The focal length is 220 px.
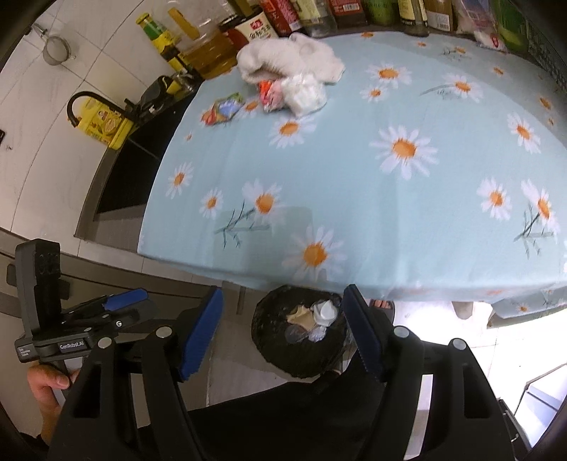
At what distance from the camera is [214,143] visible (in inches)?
11.53

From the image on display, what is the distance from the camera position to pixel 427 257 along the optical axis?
0.140 metres

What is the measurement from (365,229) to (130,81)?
84.3cm

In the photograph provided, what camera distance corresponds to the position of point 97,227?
1.534ft

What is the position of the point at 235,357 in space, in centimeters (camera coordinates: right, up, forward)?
(-26.5, -70.7, 110.0)

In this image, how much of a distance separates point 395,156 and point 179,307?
1.098m

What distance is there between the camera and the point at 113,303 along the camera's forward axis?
0.192 metres

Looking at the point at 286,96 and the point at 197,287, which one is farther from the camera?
the point at 197,287

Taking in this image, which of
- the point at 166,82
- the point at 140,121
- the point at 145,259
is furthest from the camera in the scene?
the point at 145,259

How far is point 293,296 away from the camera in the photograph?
22.97 inches

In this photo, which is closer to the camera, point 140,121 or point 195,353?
point 195,353

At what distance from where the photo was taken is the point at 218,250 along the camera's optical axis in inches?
9.01

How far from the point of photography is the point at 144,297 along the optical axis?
0.219 metres

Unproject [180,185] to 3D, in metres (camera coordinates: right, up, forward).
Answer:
(-0.152, 0.076, 0.299)

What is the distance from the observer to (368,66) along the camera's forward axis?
21.8 centimetres

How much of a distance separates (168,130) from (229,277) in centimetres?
56.7

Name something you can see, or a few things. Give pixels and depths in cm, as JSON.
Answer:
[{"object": "wrappers", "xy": [223, 110], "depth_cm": 28.5}, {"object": "table", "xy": [354, 177], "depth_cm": 18.6}, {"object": "bin", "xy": [301, 336], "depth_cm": 55.7}]

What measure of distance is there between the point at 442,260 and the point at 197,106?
1.557 feet
